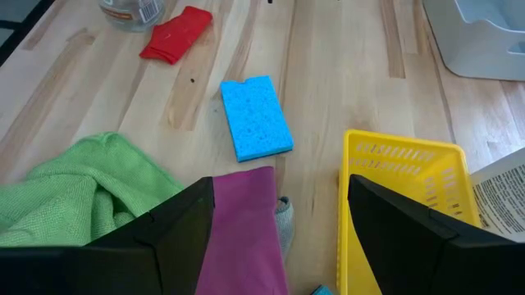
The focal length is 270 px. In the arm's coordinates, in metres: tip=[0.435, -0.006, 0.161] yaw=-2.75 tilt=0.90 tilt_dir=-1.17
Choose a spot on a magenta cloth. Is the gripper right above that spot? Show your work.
Magenta cloth: pixel (242, 229)
Where the gripper would land: (276, 238)
Offset right in the image: about -0.026 m
Offset up in the image: about 0.008 m
Image right, in the arm's axes = (cos(yaw), sin(yaw)) = (cos(-2.75), sin(-2.75)) = (-0.924, -0.382)
Image up, in the arm's axes = (-sin(yaw), cos(yaw)) = (0.382, -0.924)
Move = offset right * image right + offset up * image up = -0.026 * (-0.924, -0.382) + 0.008 * (0.382, -0.924) = (0.027, 0.003) m
Goal = tip + move = (0.435, -0.006) + (0.027, 0.003) = (0.462, -0.003) m
Length of the move = sqrt(0.027^2 + 0.003^2) = 0.027 m
Lined up (within 0.02 m)? 0.027 >= 0.02, so no
